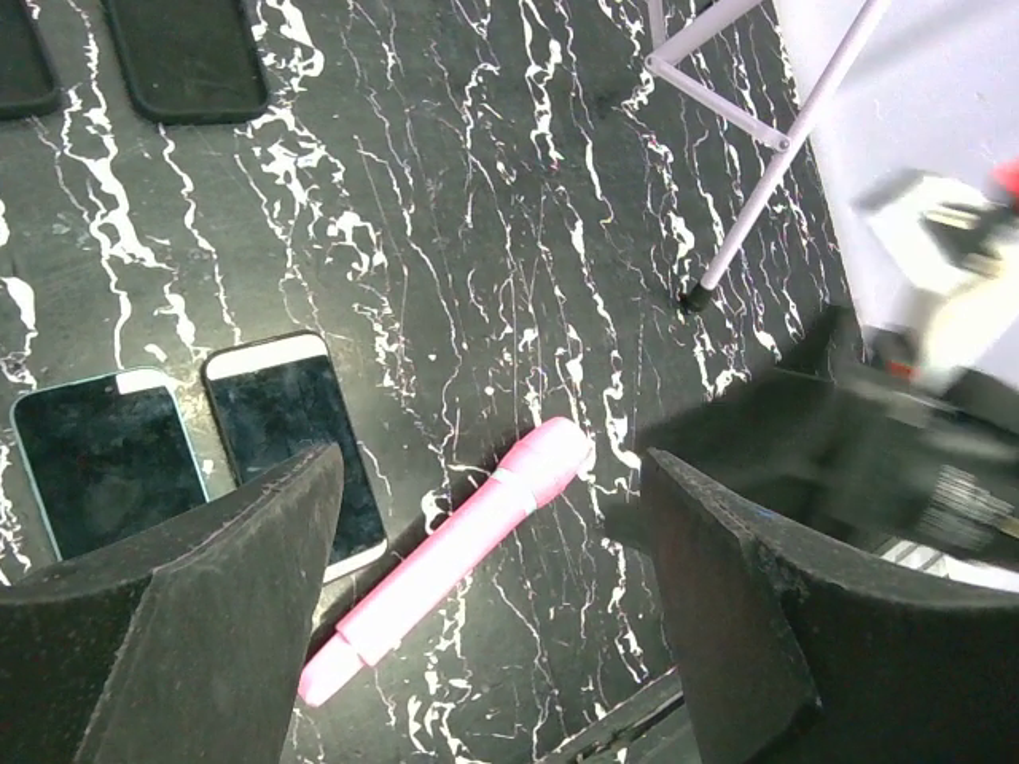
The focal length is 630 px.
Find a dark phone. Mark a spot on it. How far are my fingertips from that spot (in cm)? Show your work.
Where the fingertips would meet: pixel (489, 463), depth ≈ 14.9 cm
Dark phone: pixel (188, 54), depth ≈ 36.4 cm
Ahead = object depth - fingertip depth = 36.4 - 14.9 = 21.5 cm
Right of the fingertips ≈ -18.1 cm
Down from the fingertips ≈ -21.4 cm
Distance = √(ahead² + right² + down²) = √(21.5² + (-18.1)² + (-21.4)²) = 35.3 cm
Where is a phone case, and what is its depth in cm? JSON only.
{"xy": [220, 107], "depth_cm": 36.9}
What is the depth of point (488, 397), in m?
0.442
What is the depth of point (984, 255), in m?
0.203
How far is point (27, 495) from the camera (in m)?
0.299
